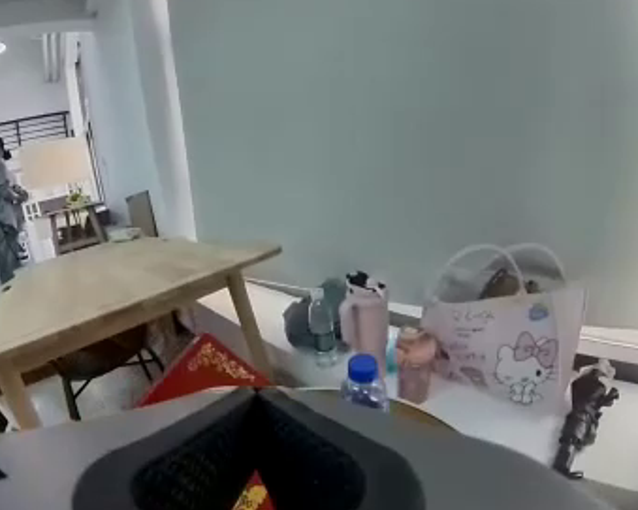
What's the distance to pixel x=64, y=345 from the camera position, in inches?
14.7in.
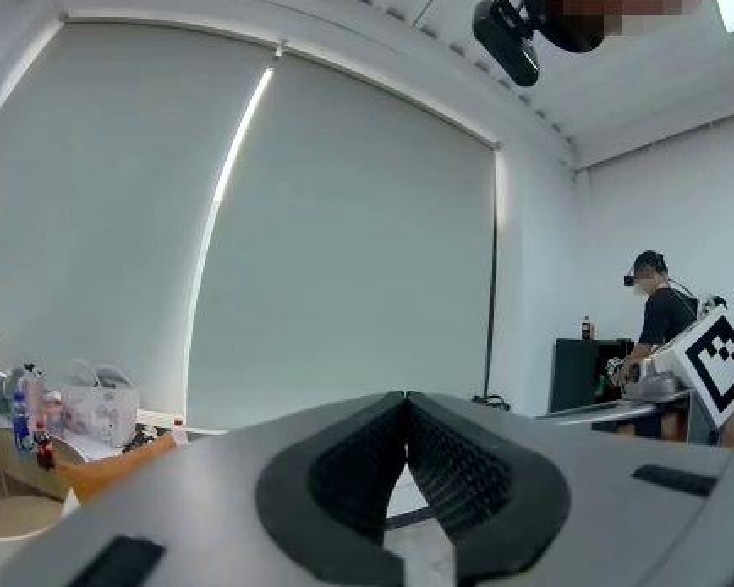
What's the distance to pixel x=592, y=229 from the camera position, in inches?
69.6in.
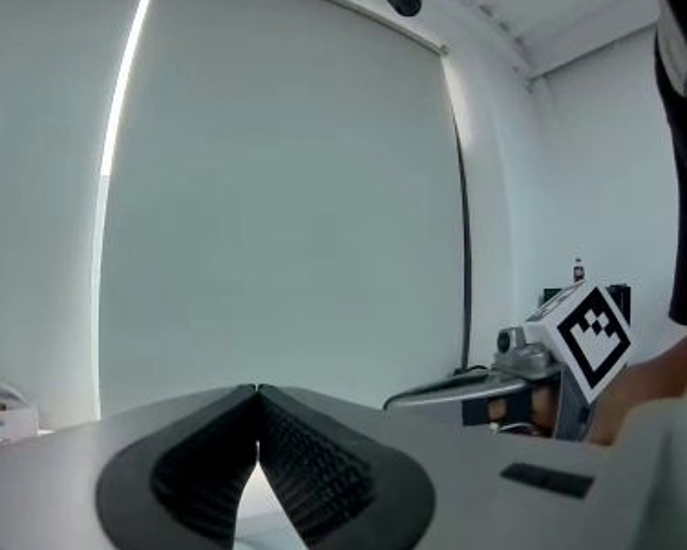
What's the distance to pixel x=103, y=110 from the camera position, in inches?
23.0in.
